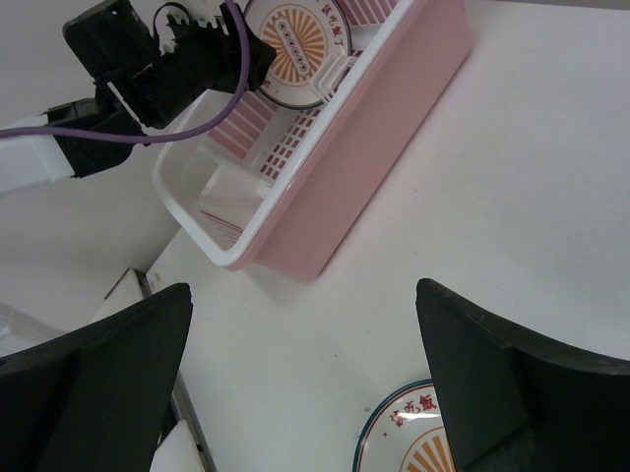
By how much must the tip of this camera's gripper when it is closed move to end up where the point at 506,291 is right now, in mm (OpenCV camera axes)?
(180, 29, 207)

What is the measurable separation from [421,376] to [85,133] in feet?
1.294

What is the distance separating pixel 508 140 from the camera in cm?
41.8

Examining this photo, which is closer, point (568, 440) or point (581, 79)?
point (568, 440)

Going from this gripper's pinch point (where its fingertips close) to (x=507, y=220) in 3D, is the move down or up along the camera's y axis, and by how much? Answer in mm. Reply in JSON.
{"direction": "up", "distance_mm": 37}

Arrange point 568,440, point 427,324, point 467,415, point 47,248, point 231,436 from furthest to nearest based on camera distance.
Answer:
point 47,248 > point 231,436 > point 427,324 > point 467,415 > point 568,440

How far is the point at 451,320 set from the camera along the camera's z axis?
11.0 centimetres

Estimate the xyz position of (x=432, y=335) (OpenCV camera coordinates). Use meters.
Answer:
(0.038, 0.032, 0.128)

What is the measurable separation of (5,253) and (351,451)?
68.6 cm

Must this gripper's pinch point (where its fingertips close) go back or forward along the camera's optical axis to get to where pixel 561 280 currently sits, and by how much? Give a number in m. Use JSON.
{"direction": "forward", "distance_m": 0.183}

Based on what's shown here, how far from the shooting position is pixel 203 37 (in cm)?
42.2

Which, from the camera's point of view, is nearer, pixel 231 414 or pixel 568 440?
pixel 568 440

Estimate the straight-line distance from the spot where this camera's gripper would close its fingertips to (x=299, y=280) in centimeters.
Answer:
37.3

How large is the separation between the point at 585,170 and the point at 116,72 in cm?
44.8

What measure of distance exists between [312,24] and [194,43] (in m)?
0.219

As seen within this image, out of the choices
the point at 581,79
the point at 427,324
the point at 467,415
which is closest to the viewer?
the point at 467,415

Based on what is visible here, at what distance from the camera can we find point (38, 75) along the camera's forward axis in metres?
0.587

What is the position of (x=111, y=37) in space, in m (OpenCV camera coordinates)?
(-0.187, -0.183, 0.350)

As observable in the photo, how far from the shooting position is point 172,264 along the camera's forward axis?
74.0cm

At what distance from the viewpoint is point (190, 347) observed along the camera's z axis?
607mm

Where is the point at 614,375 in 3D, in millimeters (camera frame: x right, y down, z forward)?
(42, 19, 54)

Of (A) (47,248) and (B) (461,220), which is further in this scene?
(A) (47,248)

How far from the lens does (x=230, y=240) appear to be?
0.451m

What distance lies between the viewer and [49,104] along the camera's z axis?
61.2cm

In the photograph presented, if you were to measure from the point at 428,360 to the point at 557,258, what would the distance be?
0.894ft

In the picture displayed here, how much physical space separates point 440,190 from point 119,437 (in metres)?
0.411

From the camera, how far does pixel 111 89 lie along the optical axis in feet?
1.221
